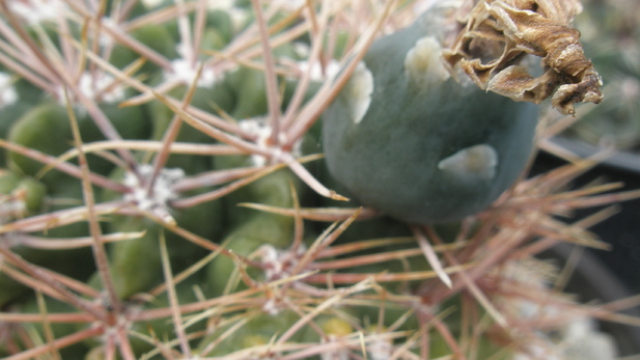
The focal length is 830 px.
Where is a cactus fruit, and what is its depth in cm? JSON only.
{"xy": [424, 134], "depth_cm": 6.0}
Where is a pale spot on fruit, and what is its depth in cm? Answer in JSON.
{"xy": [359, 92], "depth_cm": 6.3}
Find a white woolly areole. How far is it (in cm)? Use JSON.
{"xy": [262, 138], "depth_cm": 7.1}
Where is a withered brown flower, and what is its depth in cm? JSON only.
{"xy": [523, 31], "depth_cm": 5.0}
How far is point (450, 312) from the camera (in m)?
0.082
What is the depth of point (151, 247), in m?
0.070
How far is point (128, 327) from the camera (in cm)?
7.0
